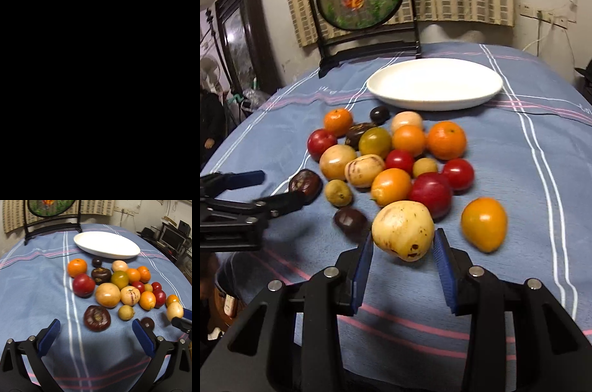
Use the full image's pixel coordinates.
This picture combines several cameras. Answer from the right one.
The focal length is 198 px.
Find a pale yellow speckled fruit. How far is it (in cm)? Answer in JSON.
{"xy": [402, 228], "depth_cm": 10.4}
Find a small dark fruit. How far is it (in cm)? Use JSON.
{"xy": [349, 220], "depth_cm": 15.9}
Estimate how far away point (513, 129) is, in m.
0.24
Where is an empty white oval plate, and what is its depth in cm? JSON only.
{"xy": [435, 83], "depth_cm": 36.5}
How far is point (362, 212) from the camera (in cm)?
18.8
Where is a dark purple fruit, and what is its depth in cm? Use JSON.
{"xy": [306, 183], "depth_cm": 20.1}
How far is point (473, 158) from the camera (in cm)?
21.4
